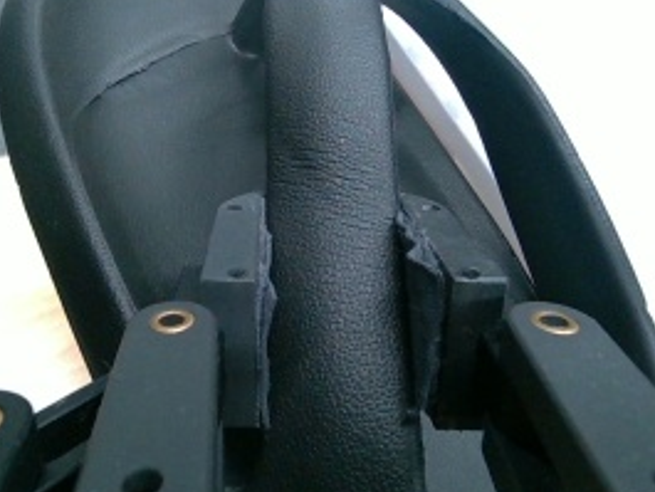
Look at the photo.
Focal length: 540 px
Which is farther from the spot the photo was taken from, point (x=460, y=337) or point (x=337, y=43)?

Point (x=337, y=43).

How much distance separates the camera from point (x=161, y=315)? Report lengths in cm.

7.2 centimetres.

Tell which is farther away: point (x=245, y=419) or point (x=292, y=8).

Point (x=292, y=8).

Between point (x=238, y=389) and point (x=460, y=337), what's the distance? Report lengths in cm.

3.3 centimetres.

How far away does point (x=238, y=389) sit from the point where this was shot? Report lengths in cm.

7.4 centimetres.

